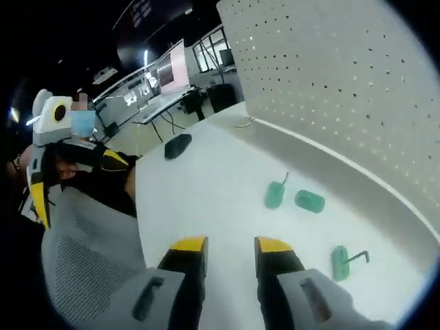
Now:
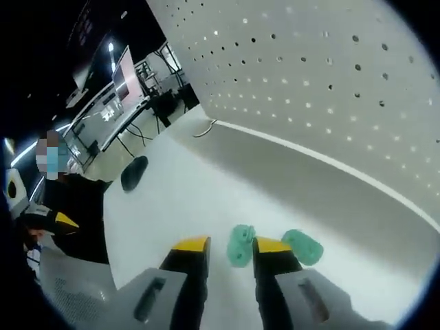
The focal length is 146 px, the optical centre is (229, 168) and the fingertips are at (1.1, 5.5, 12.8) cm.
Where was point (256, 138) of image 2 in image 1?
[290, 137]
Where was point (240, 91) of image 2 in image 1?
[281, 98]
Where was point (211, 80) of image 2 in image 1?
[257, 83]
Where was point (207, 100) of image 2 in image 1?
[251, 99]
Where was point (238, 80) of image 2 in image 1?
[280, 88]
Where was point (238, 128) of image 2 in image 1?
[275, 127]
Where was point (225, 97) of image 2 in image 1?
[267, 100]
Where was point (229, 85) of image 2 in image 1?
[272, 91]
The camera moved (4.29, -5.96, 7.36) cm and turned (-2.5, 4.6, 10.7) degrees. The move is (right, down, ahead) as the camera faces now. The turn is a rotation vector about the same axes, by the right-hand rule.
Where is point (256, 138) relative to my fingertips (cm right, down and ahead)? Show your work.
In image 1: (290, 137)
Lens distortion: too large to triangulate
Depth by eye ~ 23.7 cm
Right of the camera ~ 4.5 cm
Down from the camera ~ -5.1 cm
From the fingertips = (right, down, depth) - fingertips = (4.5, -5.1, 23.7) - (1.1, 5.5, 12.8) = (3.4, -10.6, 10.9) cm
Would closing now pinch that exact spot? no
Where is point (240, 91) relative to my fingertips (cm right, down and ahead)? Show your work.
In image 1: (281, 98)
Lens distortion: too large to triangulate
Depth by eye ~ 18.7 cm
Right of the camera ~ 1.7 cm
Down from the camera ~ -11.0 cm
From the fingertips = (right, down, depth) - fingertips = (1.7, -11.0, 18.7) - (1.1, 5.5, 12.8) = (0.6, -16.5, 5.9) cm
Would closing now pinch that exact spot? no
